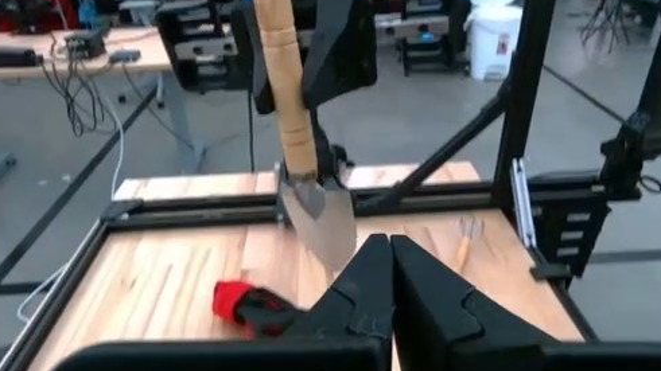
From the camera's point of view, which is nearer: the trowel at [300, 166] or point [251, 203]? the trowel at [300, 166]
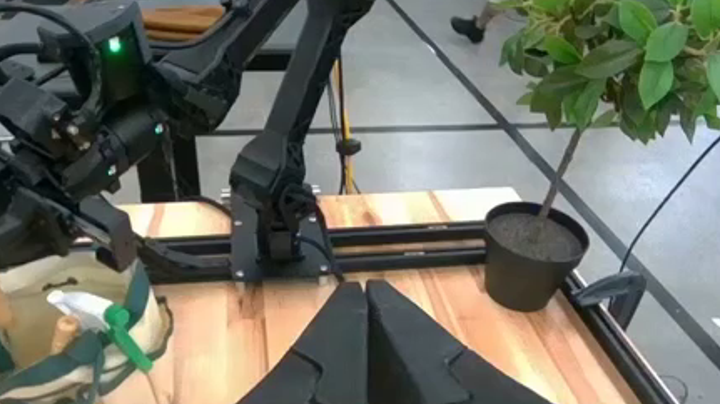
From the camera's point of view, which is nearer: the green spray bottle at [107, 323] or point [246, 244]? the green spray bottle at [107, 323]
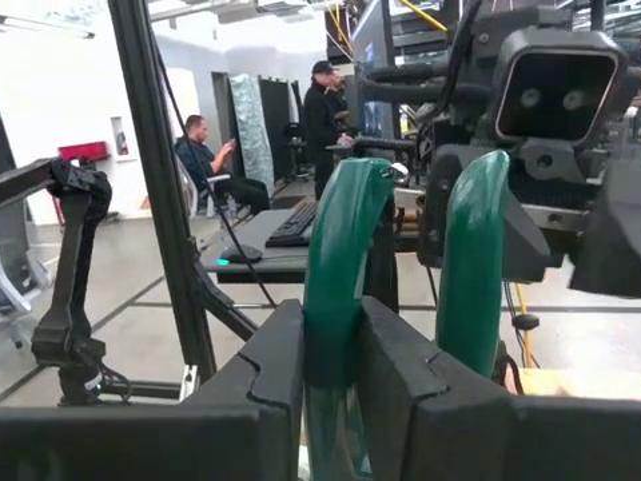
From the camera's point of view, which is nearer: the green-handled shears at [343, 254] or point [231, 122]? the green-handled shears at [343, 254]
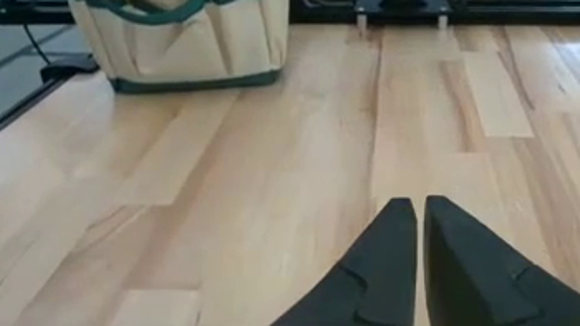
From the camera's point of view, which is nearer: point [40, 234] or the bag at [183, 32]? point [40, 234]
